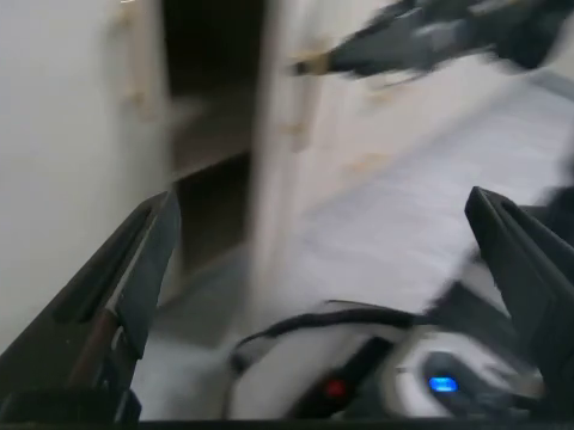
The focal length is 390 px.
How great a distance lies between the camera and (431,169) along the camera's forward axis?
4.740 ft

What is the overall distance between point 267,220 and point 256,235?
0.163ft

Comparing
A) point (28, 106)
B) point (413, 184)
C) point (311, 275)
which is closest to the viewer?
point (28, 106)

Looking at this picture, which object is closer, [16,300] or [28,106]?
[28,106]

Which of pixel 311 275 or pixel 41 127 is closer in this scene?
pixel 41 127

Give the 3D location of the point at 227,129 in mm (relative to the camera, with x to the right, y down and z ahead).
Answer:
(-96, -139, 640)

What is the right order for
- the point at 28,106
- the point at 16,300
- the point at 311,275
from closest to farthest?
the point at 28,106 → the point at 16,300 → the point at 311,275

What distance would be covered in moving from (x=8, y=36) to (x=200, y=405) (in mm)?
695

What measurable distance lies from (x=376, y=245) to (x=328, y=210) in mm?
176

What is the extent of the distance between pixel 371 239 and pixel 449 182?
0.482 meters

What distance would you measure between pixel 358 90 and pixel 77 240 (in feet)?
2.083

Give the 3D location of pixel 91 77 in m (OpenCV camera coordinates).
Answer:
(-0.213, -0.150, 0.429)

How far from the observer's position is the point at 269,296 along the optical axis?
37.60 inches

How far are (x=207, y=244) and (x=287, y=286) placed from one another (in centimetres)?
26.3

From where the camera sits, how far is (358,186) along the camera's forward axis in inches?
50.28

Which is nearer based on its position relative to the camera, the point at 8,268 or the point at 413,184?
the point at 8,268

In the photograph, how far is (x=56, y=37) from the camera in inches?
14.99

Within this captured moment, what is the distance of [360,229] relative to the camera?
116.7 centimetres

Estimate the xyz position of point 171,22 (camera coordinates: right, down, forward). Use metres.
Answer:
(-0.136, -0.228, 0.464)

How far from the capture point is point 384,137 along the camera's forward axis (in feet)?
3.728

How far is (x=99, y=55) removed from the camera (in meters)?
0.421

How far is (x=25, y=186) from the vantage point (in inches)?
17.67

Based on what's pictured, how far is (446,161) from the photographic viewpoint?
1499mm
